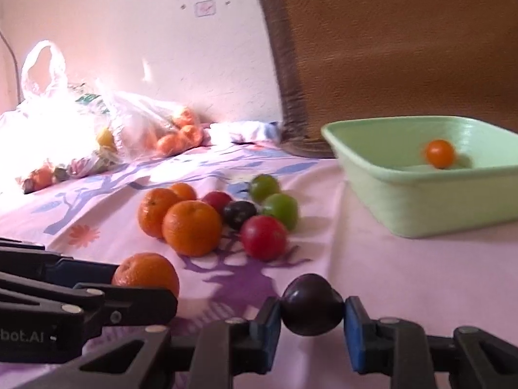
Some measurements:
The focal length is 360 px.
To grasp the dark plum at pixel [310, 304], the gripper must open about 2.3 centimeters.
Between the dark plum at pixel [310, 304] and the green basket at pixel [445, 193], the one closer to the camera is the dark plum.
The dark plum at pixel [310, 304] and the green basket at pixel [445, 193] are 12.8 centimeters apart.
